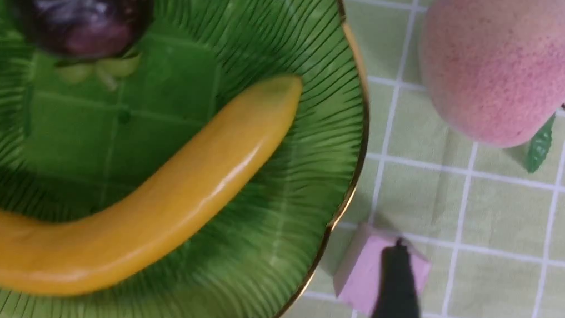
> Does pixel x=546, y=262 lie beyond 40 centimeters of the camera? True or false?
false
> Could you tell me how far apart pixel x=104, y=84 and pixel x=153, y=56 really are? Measure in cm. Number only.
2.9
> depth from camera for pixel x=384, y=48
Measure in cm. Number only.
28.0
> distance from camera to pixel x=453, y=265? Measure in cm. Number only.
27.9
> Find the distance between pixel x=104, y=84 and the camera. Measure in cm. Number only.
27.1
